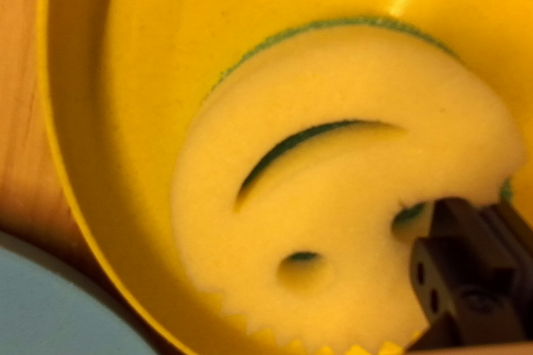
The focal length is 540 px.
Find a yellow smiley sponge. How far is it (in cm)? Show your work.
Position in the image: (349, 128)
Opposite edges: (246, 328), (421, 34)
Apparent span = √((421 - 246)² + (328 - 34)²) = 342 px
Real span ≈ 9.9 cm
Depth = focal length × real span / apparent span = 540 × 9.9 / 342 = 15.6 cm
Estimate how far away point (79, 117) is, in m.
0.162
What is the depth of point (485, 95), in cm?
13.6
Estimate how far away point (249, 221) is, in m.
0.153
